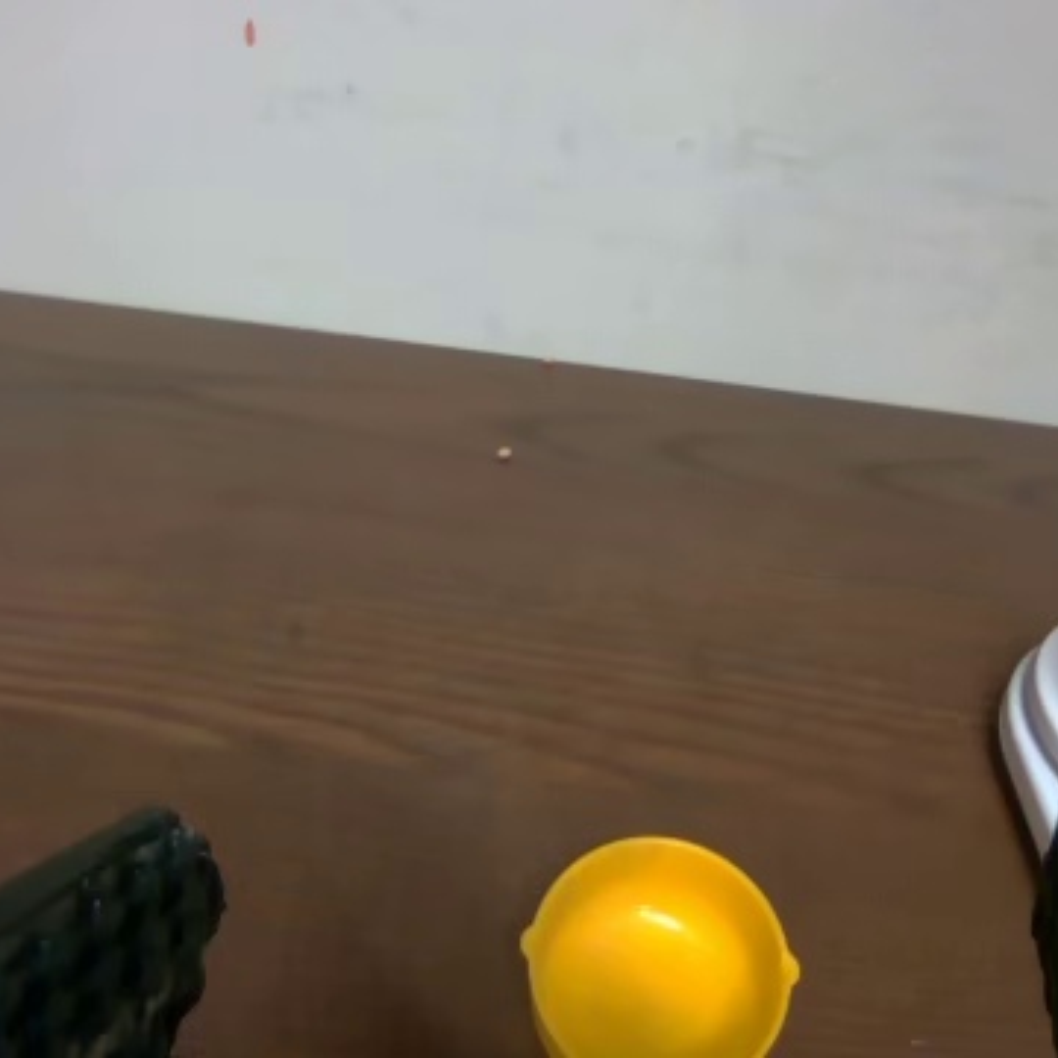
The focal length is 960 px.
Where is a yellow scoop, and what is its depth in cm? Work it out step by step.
Position in the image: (665, 968)
Edge pixels: (524, 947), (786, 947)
Size in the image = 786 - 524 = 262 px
Real size ≈ 6.6 cm
Depth = focal length · real size / size in the image = 960 · 6.6 / 262 = 24.2 cm
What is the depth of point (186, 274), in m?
0.58
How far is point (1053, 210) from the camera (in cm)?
56.6
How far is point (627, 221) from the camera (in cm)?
56.7
